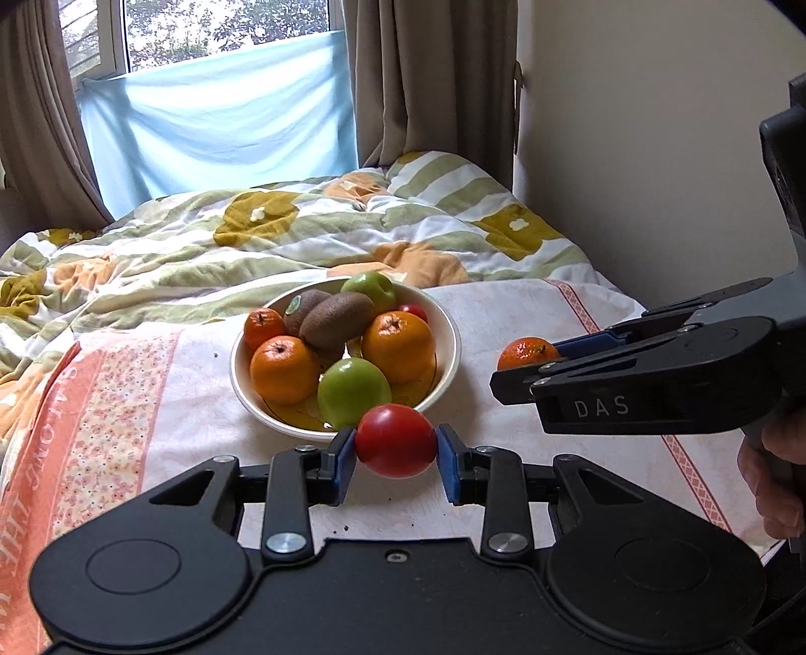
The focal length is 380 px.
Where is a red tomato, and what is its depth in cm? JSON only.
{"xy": [397, 440], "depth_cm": 13.5}
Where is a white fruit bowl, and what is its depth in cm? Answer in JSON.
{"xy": [450, 323], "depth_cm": 32.7}
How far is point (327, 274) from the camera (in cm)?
74.5
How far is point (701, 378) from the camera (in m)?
0.070
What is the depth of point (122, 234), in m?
1.007
